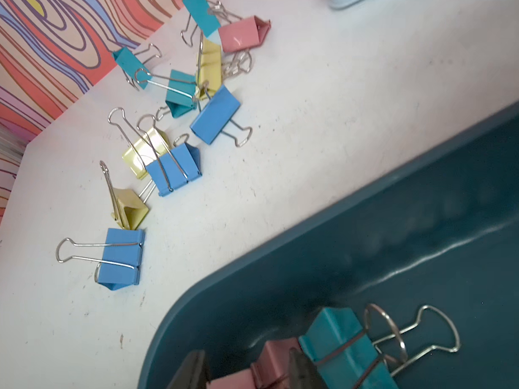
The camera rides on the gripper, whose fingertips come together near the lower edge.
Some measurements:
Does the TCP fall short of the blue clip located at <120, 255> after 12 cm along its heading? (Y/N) Y
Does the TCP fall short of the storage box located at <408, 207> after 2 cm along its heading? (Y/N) Y
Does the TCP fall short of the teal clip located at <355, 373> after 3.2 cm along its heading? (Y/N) N
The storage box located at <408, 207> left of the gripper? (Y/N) N
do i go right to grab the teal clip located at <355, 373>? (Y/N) Y
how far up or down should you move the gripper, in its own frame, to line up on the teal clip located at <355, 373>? You'd move 28 mm down.
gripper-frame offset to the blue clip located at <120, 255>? It's 114 mm to the left, 66 mm down and 154 mm forward in the gripper's frame.
